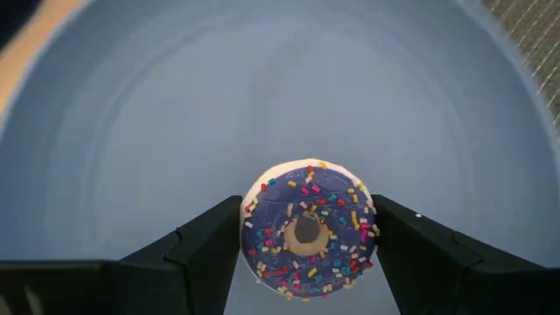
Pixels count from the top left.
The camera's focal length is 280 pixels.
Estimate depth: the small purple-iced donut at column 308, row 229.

Roughly 9.1 centimetres.

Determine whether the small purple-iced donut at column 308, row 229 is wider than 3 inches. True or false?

False.

